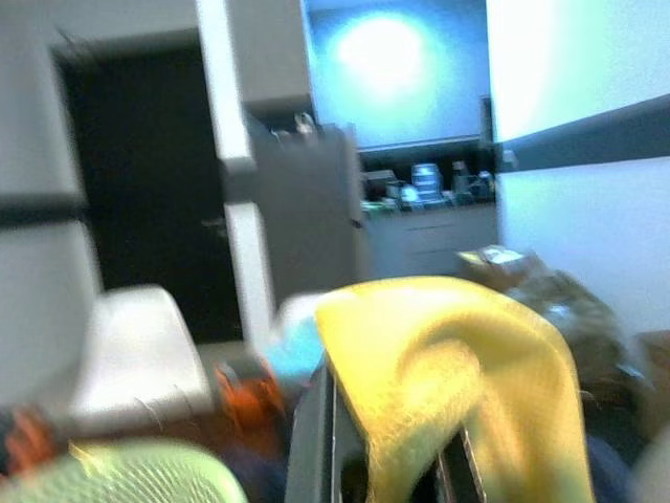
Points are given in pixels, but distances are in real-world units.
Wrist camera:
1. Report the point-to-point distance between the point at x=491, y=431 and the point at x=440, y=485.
About 1.6 centimetres.
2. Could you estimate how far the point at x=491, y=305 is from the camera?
About 8.3 centimetres.
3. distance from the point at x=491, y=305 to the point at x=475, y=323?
About 0.5 centimetres.
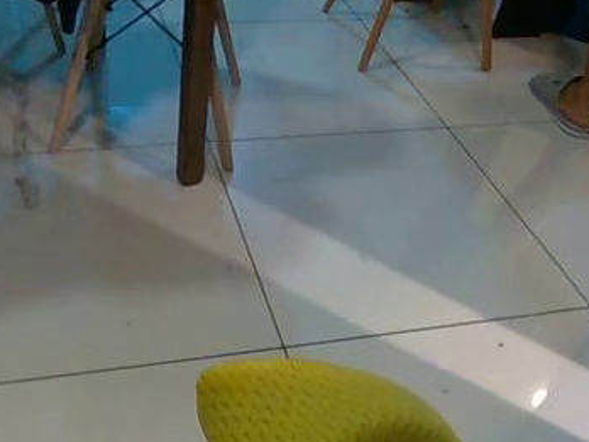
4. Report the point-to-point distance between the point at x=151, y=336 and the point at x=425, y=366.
About 42.3 centimetres.
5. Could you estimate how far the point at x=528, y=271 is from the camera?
About 127.1 centimetres.
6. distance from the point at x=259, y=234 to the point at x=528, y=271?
About 48.3 centimetres.
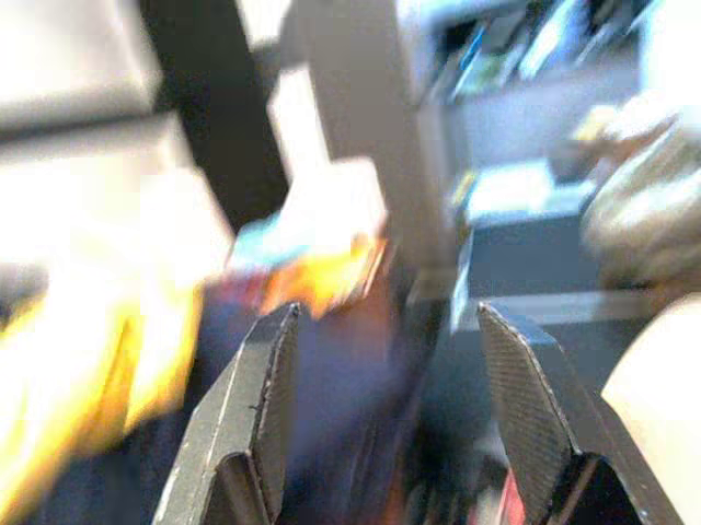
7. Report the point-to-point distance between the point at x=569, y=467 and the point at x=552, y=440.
About 0.5 centimetres.
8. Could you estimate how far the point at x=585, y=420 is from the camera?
About 7.2 centimetres.
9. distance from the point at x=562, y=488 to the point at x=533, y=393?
About 1.6 centimetres.
